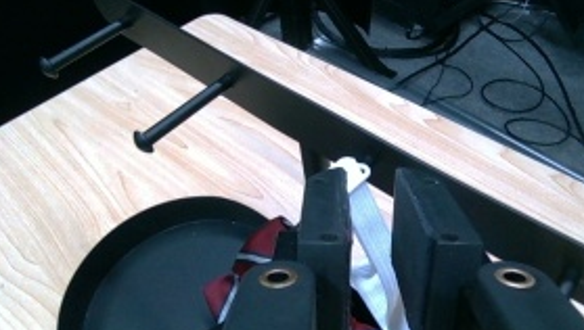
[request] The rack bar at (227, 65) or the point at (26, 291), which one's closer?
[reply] The rack bar at (227, 65) is nearer the lens.
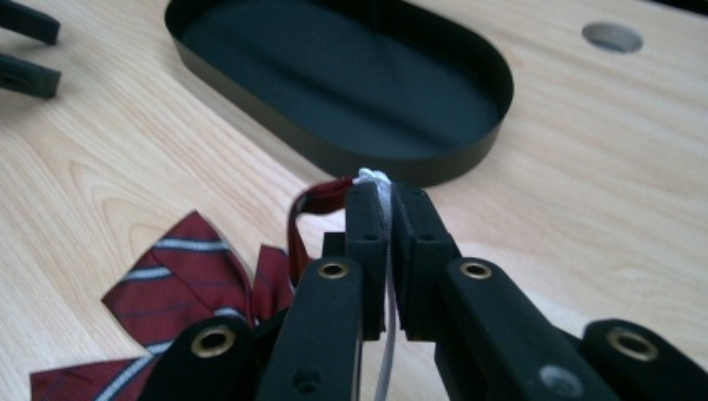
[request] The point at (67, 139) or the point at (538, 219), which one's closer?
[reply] The point at (538, 219) is nearer the lens.
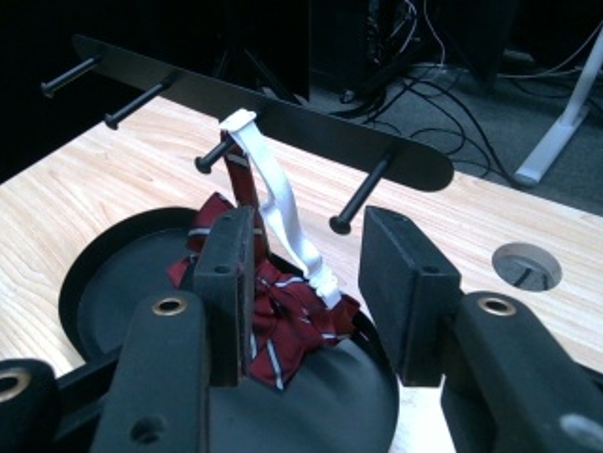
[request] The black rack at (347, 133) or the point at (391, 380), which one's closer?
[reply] The black rack at (347, 133) is nearer the lens.
